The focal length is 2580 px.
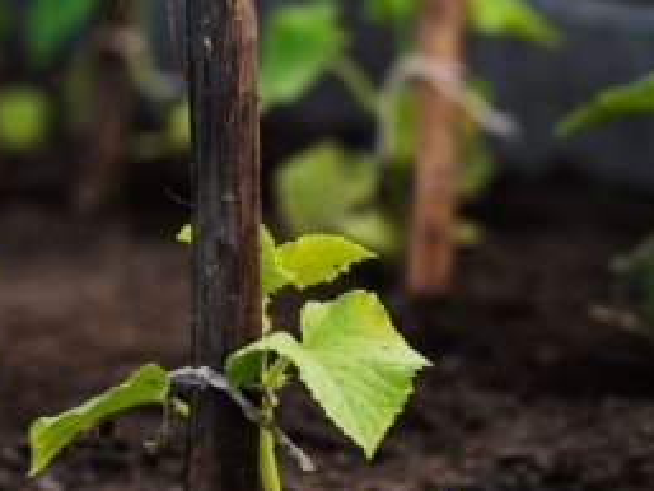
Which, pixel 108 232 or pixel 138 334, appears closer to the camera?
pixel 138 334

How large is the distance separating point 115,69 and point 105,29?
84 mm

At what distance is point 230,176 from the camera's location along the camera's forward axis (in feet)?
7.68

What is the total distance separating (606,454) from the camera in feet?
10.9

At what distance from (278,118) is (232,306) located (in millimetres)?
3322

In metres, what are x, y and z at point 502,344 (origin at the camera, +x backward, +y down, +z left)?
(-3.87, 0.15, -0.26)

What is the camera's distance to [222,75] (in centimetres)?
232

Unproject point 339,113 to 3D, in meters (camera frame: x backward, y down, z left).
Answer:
(-5.68, -0.29, -0.03)

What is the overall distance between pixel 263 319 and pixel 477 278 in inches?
77.0

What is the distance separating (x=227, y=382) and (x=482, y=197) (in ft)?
8.54

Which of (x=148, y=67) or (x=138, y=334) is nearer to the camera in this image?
(x=138, y=334)

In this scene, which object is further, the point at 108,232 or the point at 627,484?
the point at 108,232

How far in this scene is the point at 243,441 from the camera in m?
2.44

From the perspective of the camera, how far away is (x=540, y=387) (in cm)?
369

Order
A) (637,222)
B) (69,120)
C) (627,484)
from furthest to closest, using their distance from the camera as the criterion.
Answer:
(69,120)
(637,222)
(627,484)

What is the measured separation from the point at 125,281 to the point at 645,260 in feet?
4.19

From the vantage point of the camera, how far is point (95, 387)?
12.4 feet

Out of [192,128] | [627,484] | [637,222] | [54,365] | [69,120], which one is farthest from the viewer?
[69,120]

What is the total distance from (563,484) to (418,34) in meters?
1.13

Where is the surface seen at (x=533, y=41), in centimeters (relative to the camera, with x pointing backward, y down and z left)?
(-511, -40, -40)

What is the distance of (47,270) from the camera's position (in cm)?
475

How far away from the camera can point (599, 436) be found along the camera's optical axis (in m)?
3.40

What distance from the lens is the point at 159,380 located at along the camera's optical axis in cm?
239
